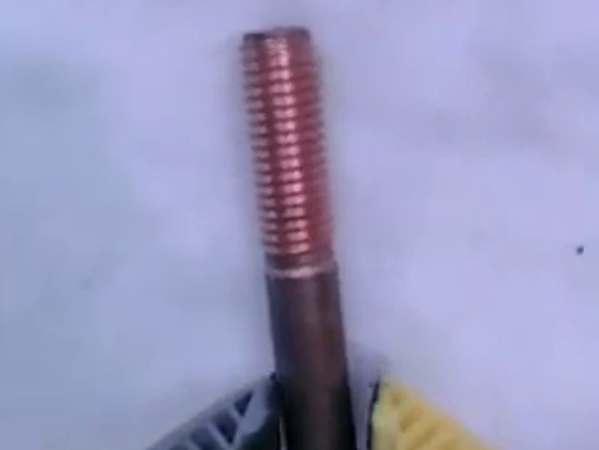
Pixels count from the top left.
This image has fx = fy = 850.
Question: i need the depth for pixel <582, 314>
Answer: The camera sees pixel <582, 314> at a depth of 11.4 centimeters.

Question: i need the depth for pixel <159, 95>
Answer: The camera sees pixel <159, 95> at a depth of 11.8 centimeters.

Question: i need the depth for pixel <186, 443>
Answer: The camera sees pixel <186, 443> at a depth of 10.7 centimeters.

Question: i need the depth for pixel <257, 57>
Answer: The camera sees pixel <257, 57> at a depth of 10.8 centimeters.

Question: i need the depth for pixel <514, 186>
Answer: The camera sees pixel <514, 186> at a depth of 11.2 centimeters.

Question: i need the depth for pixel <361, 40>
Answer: The camera sees pixel <361, 40> at a depth of 11.1 centimeters.

